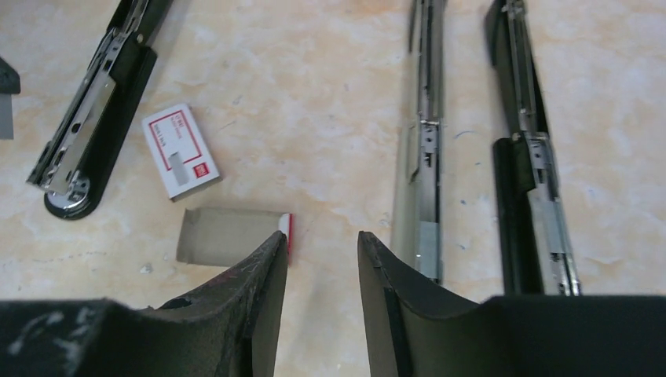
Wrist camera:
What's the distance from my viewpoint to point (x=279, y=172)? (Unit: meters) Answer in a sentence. From the lens, point (x=279, y=172) is about 0.260 meters away.
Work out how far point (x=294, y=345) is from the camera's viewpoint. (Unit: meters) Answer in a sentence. Looking through the camera, point (x=294, y=345) is about 0.222 meters away.
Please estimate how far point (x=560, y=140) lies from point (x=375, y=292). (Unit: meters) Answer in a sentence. distance from point (x=560, y=140) to point (x=375, y=292) is roughly 0.261 meters
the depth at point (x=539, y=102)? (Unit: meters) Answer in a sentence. The z-distance from the camera to point (x=539, y=102) is 0.255 meters.
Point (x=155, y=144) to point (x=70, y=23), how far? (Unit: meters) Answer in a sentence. The estimated distance from point (x=70, y=23) to point (x=155, y=144) is 0.160 meters.
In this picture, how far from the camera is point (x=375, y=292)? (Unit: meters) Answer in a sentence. The depth of point (x=375, y=292) is 0.096 meters.
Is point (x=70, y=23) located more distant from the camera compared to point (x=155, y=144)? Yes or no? yes
